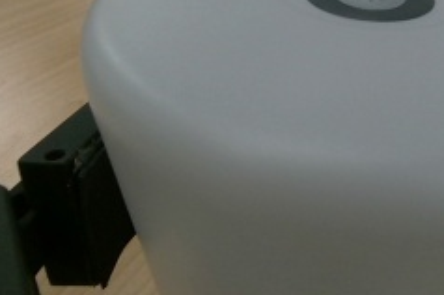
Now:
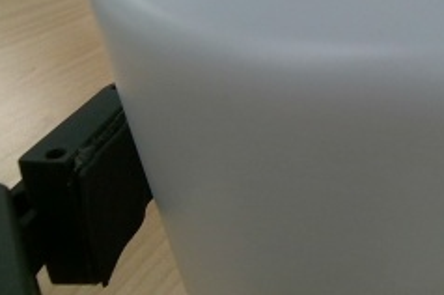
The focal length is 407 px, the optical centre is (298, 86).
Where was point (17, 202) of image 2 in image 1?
on the gripper
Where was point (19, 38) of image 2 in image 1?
out of view
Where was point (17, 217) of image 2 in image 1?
on the gripper
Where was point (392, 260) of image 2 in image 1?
out of view
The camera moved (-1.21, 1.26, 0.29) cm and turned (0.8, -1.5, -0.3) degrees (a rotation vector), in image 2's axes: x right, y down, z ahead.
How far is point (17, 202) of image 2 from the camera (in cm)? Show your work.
Match in image 1: it moves with the camera, so can't triangulate
Depth: about 6.7 cm
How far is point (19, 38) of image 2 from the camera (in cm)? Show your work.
Match in image 1: out of view, so can't triangulate
Depth: about 32.7 cm
